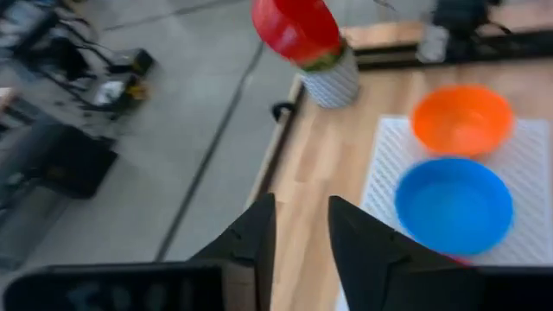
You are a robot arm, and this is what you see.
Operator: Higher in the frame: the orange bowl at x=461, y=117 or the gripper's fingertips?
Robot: The orange bowl at x=461, y=117 is higher in the frame.
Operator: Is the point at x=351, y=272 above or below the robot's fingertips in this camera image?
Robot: The point at x=351, y=272 appears below the robot's fingertips in the camera image.
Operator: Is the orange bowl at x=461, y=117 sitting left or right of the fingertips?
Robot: Should be right.
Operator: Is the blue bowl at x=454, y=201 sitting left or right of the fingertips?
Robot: Should be right.
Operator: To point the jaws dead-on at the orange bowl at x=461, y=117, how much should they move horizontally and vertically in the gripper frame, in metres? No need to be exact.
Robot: Shift 0.26 m to the right and 0.03 m down.
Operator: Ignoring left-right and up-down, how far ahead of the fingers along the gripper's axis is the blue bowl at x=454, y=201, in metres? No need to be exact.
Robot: The blue bowl at x=454, y=201 is 0.22 m ahead.
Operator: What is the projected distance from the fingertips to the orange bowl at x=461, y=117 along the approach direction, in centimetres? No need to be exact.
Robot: Roughly 31 cm.
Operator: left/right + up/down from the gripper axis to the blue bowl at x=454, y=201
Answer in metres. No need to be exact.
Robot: Aligning the claw with the blue bowl at x=454, y=201 in the gripper's frame takes 0.21 m to the right and 0.12 m down.
